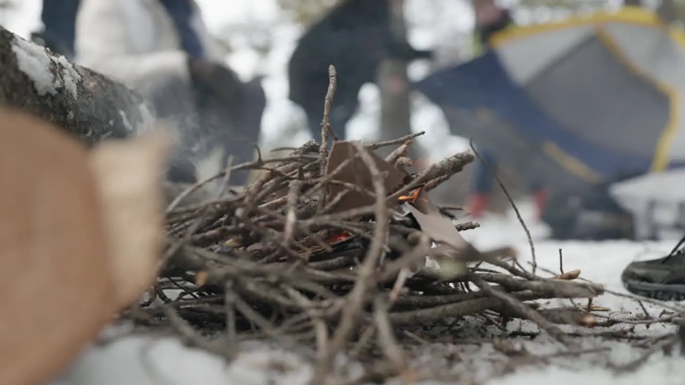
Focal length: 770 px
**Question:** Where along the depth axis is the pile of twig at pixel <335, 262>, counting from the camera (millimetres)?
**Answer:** 837mm

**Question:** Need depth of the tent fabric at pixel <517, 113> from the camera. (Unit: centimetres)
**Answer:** 424.0cm

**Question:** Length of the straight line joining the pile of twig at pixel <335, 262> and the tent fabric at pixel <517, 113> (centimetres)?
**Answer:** 357.6cm

